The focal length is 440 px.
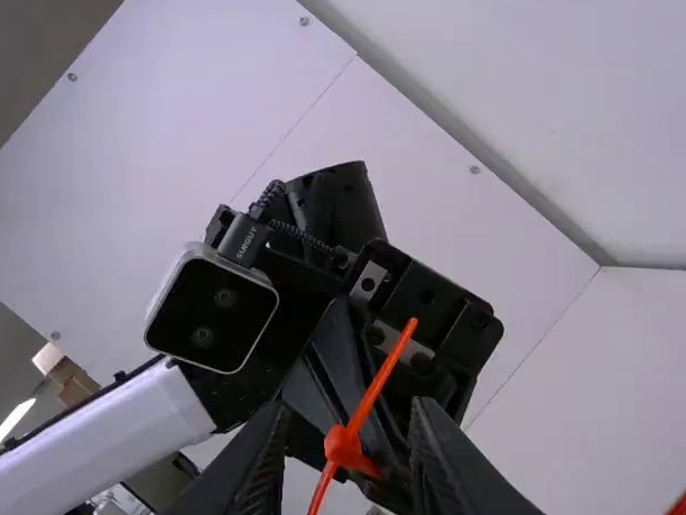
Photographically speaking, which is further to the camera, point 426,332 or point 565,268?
point 565,268

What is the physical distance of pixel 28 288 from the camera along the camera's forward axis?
31.42 inches

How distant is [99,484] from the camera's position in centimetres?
29.5

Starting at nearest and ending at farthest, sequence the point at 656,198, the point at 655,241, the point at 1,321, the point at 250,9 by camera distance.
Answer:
1. the point at 656,198
2. the point at 655,241
3. the point at 250,9
4. the point at 1,321

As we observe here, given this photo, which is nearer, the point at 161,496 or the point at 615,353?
the point at 615,353

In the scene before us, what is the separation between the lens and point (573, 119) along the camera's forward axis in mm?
585

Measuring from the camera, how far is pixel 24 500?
0.952 ft

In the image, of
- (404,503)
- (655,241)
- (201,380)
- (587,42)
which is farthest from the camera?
(655,241)

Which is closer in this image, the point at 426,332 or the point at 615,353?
the point at 426,332

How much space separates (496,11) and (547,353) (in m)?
0.546

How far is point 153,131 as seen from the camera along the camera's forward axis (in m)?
0.796

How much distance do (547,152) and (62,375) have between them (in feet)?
9.995

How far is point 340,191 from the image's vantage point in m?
0.253

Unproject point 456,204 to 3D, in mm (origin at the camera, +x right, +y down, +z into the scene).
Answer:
(210, -97, 810)

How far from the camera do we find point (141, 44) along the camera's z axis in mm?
794

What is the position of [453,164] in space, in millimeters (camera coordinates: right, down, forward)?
(204, -172, 810)

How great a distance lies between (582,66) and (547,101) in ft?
0.310

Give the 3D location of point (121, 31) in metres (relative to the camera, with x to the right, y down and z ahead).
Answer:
(-0.400, -0.407, 0.794)

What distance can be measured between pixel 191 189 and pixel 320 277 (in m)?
0.668

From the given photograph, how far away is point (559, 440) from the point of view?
0.585 metres

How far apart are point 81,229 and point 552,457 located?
2.777 feet

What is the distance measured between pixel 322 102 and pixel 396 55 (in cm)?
16.2

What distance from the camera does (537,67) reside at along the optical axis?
558 mm
